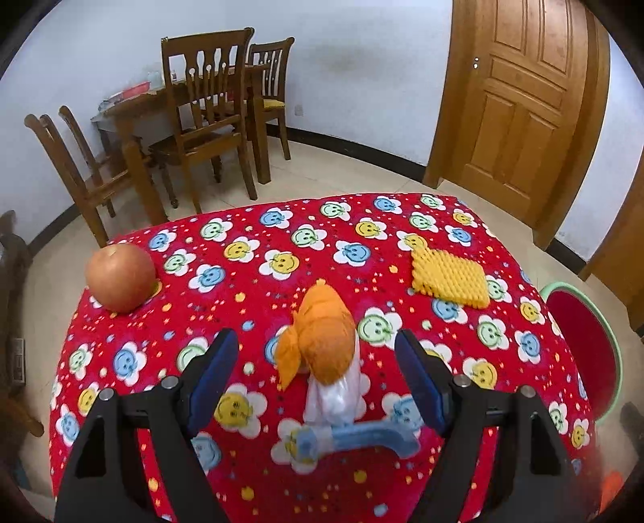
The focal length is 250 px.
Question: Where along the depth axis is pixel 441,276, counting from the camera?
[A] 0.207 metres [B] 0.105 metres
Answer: A

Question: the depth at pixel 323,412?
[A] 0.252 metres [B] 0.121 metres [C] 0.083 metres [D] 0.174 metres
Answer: B

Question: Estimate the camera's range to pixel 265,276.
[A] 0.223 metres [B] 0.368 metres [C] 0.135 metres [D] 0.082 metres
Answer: A

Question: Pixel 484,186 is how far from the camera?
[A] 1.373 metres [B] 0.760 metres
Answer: A

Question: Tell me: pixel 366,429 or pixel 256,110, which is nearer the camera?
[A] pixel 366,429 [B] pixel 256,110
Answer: A

